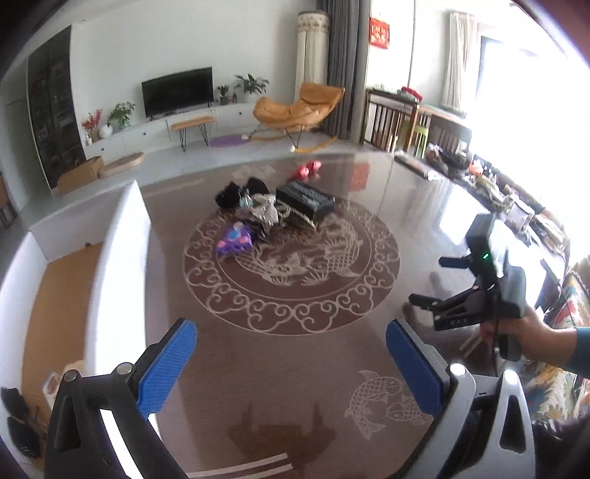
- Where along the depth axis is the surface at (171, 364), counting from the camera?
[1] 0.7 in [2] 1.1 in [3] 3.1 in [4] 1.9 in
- 3
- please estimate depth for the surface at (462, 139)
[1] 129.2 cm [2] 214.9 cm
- 2
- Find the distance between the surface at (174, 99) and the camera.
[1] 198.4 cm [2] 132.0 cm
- 1
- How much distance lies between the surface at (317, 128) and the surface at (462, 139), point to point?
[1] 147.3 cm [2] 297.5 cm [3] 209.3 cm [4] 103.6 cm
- 3
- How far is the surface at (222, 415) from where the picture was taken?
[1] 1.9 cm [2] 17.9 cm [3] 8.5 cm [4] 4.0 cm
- 2
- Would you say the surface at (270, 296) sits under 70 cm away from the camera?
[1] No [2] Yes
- 2
